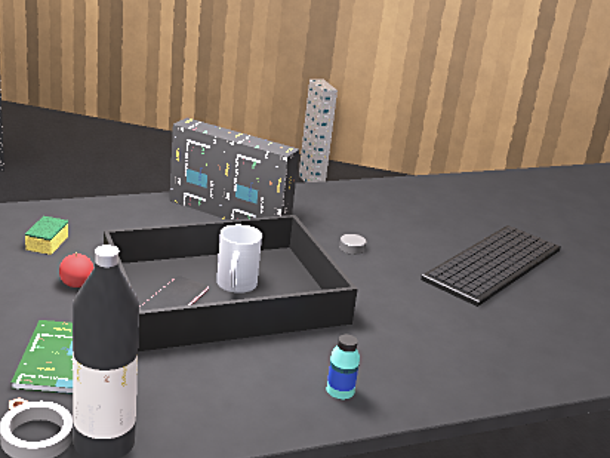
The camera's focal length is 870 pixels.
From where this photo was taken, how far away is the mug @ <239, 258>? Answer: 1.62 m
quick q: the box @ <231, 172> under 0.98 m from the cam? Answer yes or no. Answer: no
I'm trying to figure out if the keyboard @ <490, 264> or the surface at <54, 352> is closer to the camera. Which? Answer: the surface at <54, 352>
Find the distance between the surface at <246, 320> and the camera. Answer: 1.51 m
